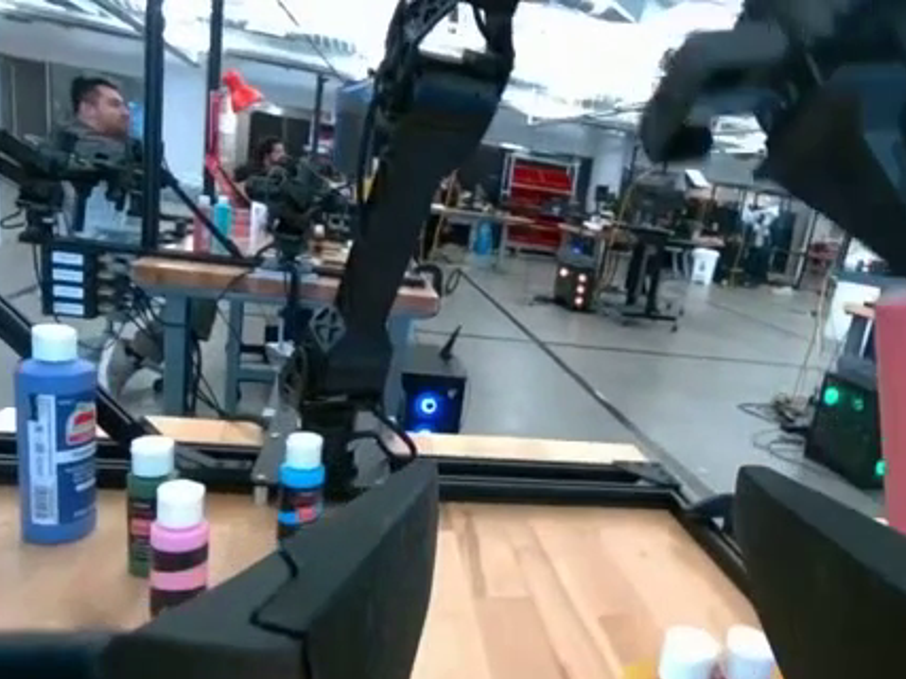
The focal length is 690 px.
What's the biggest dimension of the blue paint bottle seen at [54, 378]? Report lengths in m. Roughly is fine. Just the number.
0.17
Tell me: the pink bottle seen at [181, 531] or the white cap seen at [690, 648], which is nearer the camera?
white cap
